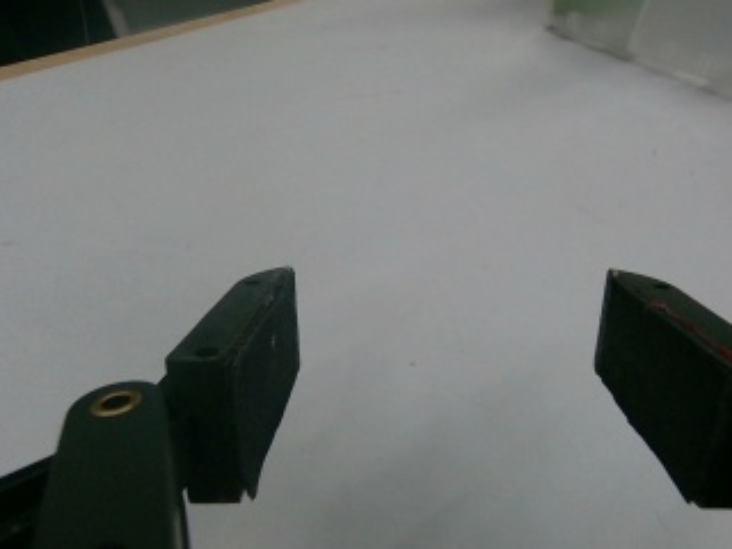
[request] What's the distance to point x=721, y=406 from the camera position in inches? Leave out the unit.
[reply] 2.6
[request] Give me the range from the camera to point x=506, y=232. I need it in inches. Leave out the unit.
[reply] 8.6
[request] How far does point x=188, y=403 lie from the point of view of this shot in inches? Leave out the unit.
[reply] 2.8
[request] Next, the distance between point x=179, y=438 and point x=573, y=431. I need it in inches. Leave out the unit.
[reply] 5.1
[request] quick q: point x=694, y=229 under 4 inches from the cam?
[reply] no
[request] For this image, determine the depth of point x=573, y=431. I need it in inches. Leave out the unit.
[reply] 6.1
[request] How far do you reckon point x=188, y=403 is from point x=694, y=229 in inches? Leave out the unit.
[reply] 9.0
